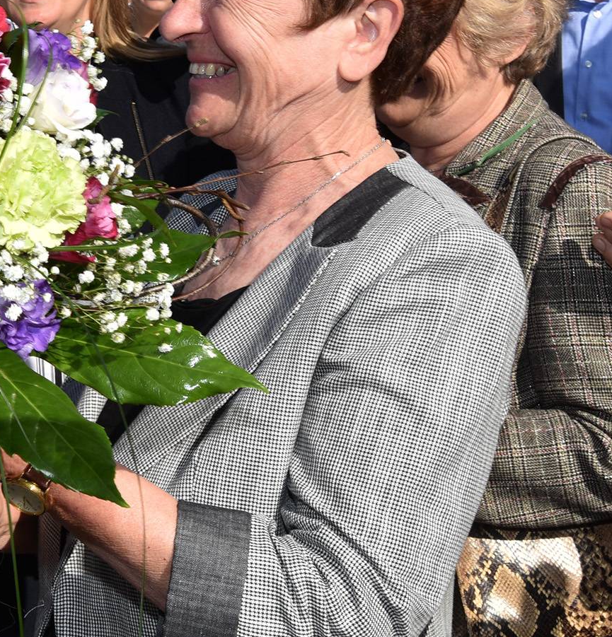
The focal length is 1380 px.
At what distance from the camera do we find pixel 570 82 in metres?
4.73

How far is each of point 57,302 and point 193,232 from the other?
0.65 metres

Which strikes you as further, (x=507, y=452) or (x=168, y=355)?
(x=507, y=452)

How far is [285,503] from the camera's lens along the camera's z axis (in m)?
1.70

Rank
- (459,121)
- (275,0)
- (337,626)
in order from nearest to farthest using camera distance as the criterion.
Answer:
(337,626) < (275,0) < (459,121)

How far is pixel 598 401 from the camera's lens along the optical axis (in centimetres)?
220

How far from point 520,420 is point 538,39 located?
0.86 meters

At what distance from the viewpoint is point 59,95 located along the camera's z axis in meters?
1.68

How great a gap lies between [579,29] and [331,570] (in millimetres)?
3553

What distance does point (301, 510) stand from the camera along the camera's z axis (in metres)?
1.66

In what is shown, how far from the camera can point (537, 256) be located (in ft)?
7.62

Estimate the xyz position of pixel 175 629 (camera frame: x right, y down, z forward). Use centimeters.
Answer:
(-15, 36, 159)

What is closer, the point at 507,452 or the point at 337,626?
the point at 337,626

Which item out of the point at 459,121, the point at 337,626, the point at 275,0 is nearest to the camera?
the point at 337,626

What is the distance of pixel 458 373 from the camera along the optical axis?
1.68 m

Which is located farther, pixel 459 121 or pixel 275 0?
pixel 459 121

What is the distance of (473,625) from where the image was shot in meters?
2.20

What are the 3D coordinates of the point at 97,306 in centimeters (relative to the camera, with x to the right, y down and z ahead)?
(-25, -1, 168)

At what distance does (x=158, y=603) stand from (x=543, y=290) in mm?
958

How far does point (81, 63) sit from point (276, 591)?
70 cm

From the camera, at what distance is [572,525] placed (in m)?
2.23

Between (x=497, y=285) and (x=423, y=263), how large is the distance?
10cm

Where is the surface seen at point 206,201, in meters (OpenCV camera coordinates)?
(-0.16, -0.19, 2.31)
